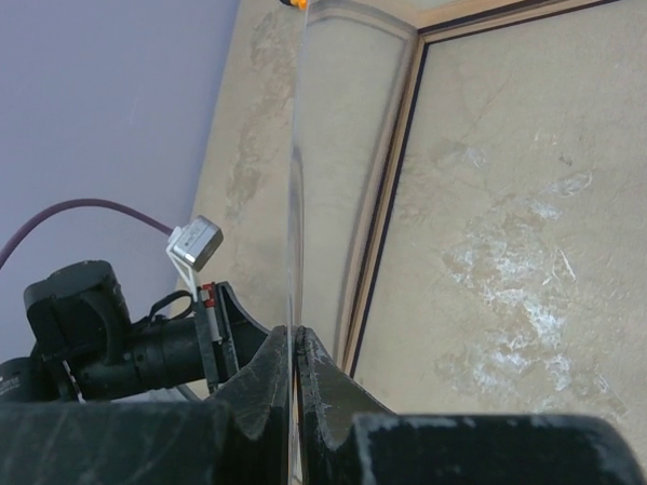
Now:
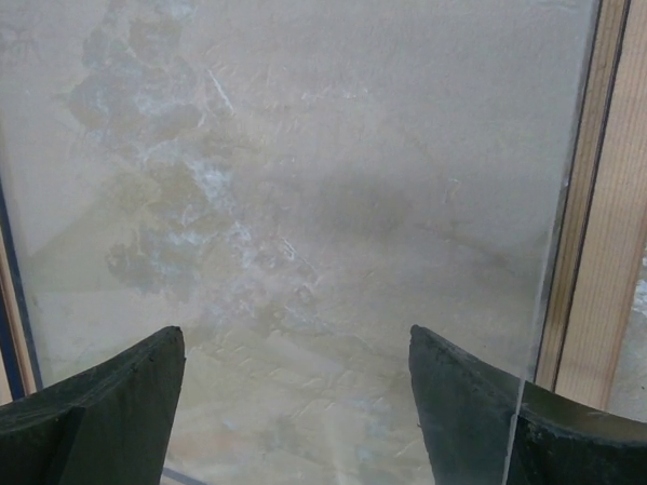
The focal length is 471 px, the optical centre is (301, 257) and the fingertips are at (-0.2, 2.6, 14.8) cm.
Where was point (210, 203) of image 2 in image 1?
[539, 337]
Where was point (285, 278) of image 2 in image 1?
[594, 405]
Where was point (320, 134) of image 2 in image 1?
out of view
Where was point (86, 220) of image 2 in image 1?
[428, 332]
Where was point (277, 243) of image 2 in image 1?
[592, 377]
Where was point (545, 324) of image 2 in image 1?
out of view
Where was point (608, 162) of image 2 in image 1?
out of view
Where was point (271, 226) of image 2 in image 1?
[590, 363]
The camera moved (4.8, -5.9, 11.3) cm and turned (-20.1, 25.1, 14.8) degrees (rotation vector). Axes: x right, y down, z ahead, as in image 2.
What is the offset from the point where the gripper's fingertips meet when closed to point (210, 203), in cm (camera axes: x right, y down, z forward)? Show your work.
Match in image 1: (539, 337)
Lens distortion: small
With the camera's turn undone = (539, 337) rotated by (20.1, -25.1, -14.8) degrees = (308, 137)
Parallax in x = 308 - 210 = 98 px
Pixels from centre = 308 - 301 = 7 px
Depth = (focal length × move right - pixels from centre × move ahead) / parallax = (471 × 4.8 - 7 × 11.3) / 98 = (2260.8 - 79.1) / 98 = 2181.7 / 98 = 22.3 cm
Right of the camera = (x - centre x) × depth / focal length = (210 - 301) × 22.3 / 471 = -4.3 cm
Down from the camera = (y - centre y) × depth / focal length = (203 - 257) × 22.3 / 471 = -2.6 cm
Offset = (right, down, depth) - fingertips = (-4.3, -2.6, 22.3) - (-0.2, 2.6, 14.8) = (-4.1, -5.2, 7.5) cm
Between the fingers? no
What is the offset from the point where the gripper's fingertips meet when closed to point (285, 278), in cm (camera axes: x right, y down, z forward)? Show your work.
Match in image 1: (594, 405)
Lens distortion: small
With the camera's turn undone = (594, 405) rotated by (20.1, -25.1, -14.8) degrees = (357, 184)
Parallax in y = 184 - 278 = -94 px
Pixels from centre = 184 - 257 = -73 px
Depth = (focal length × move down - pixels from centre × move ahead) / parallax = (471 × (-5.9) - (-73) × 11.3) / (-94) = (-2778.9 - (-824.9)) / (-94) = -1954 / (-94) = 20.8 cm
Right of the camera = (x - centre x) × depth / focal length = (285 - 301) × 20.8 / 471 = -0.7 cm
Down from the camera = (y - centre y) × depth / focal length = (278 - 257) × 20.8 / 471 = 0.9 cm
Offset = (right, down, depth) - fingertips = (-0.7, 0.9, 20.8) - (-0.2, 2.6, 14.8) = (-0.5, -1.7, 6.0) cm
Between the fingers? no
